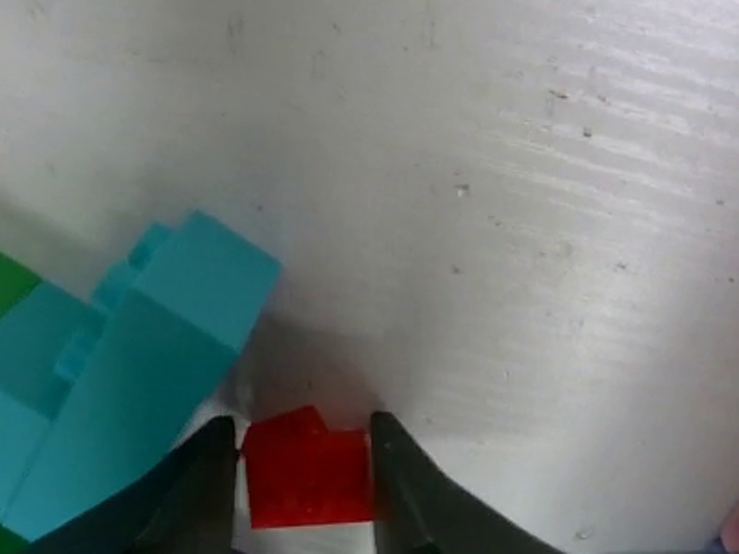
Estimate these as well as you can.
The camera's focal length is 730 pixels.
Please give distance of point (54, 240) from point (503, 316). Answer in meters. It's about 0.085m.
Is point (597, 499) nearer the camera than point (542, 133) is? No.
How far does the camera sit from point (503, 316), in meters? Roughly 0.135m from the viewpoint.
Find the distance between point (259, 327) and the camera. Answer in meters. 0.141m, roughly.
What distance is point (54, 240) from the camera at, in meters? That's 0.137m.
